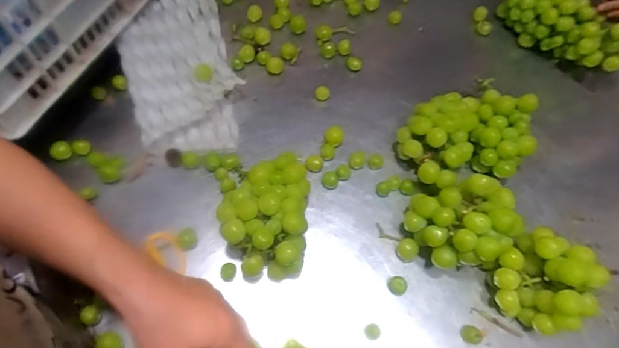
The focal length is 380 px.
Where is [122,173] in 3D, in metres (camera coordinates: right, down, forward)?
(-0.272, -0.001, 0.558)

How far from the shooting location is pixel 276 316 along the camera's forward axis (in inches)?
20.07

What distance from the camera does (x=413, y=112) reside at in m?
0.574

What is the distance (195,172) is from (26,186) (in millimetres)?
261

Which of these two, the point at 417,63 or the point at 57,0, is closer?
the point at 57,0

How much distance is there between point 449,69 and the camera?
2.499 ft

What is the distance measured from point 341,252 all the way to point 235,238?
0.156m

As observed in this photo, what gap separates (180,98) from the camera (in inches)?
23.05

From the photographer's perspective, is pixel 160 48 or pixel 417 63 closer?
pixel 160 48

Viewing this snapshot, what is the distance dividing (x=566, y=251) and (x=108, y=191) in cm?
59.3

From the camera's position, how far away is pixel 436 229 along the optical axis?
1.556ft

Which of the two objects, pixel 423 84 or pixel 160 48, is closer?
pixel 160 48

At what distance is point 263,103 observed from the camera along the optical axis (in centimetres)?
62.0

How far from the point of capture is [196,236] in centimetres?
50.7

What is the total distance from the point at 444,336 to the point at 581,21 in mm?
583

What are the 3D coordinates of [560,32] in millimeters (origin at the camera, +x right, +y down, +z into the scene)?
(438, -247, 667)

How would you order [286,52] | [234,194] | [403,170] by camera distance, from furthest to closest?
[286,52], [403,170], [234,194]

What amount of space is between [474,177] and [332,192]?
19.4cm

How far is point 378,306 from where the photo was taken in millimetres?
503

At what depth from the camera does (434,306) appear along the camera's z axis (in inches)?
19.38

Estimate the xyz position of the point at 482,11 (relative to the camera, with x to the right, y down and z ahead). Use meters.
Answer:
(0.337, -0.317, 0.743)

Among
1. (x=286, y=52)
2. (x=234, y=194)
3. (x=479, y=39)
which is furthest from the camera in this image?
(x=479, y=39)

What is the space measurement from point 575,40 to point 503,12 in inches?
5.40
